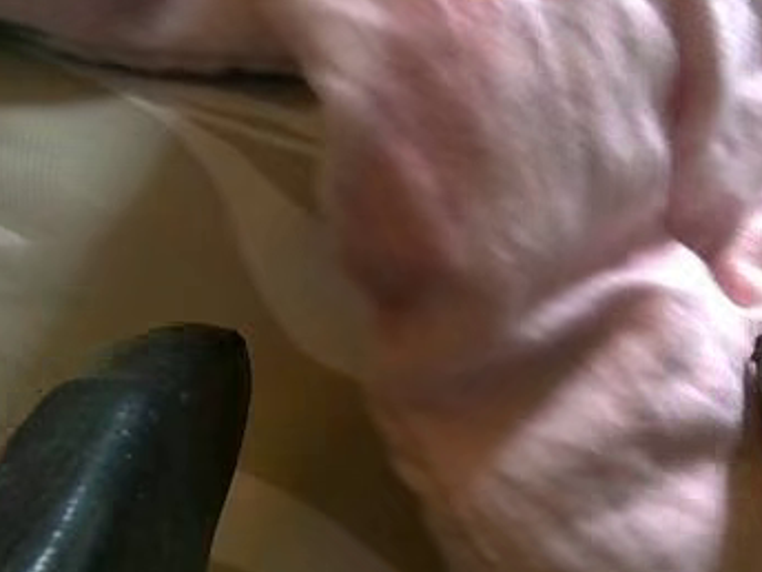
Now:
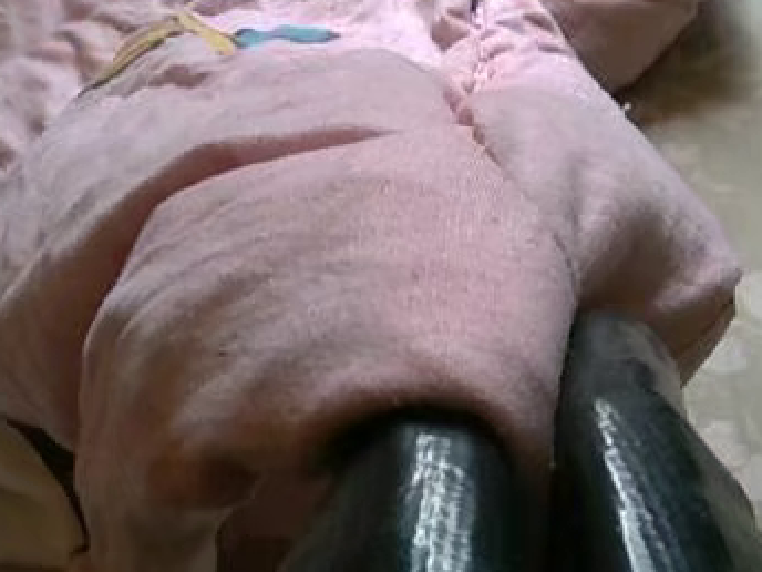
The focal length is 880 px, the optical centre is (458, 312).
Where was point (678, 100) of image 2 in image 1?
out of view
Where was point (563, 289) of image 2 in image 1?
moved
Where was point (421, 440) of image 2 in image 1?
moved
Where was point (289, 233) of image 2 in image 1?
moved
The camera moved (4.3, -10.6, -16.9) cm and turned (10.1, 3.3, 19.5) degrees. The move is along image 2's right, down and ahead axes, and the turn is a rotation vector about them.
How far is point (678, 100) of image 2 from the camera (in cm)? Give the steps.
In image 1: out of view, so can't triangulate
Depth ≈ 49.6 cm
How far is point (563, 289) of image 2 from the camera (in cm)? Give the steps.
In image 1: it moved, so can't triangulate
Depth ≈ 7.8 cm
